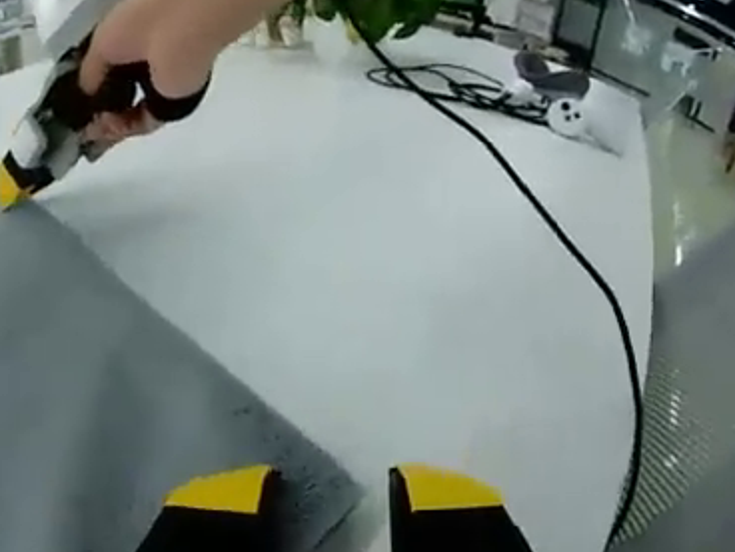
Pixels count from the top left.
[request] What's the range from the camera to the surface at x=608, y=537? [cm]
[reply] 13.3
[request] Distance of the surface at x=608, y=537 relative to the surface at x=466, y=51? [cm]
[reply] 125.2
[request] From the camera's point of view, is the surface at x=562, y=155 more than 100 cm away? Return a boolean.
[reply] false
